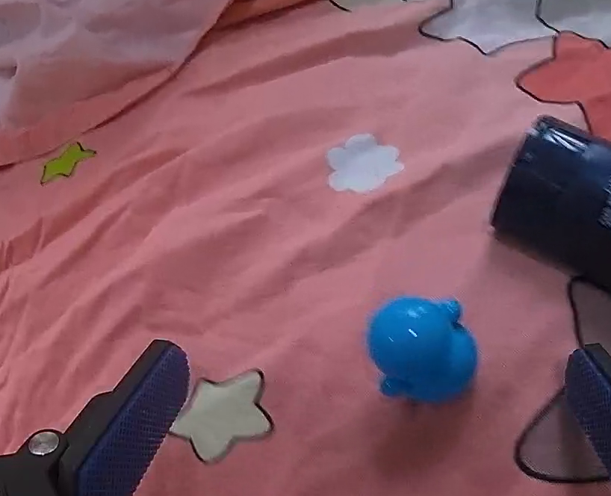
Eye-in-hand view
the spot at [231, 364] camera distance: 14 cm
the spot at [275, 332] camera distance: 14 cm
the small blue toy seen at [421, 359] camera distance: 10 cm
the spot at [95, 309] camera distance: 16 cm
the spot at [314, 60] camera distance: 20 cm
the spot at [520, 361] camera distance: 11 cm
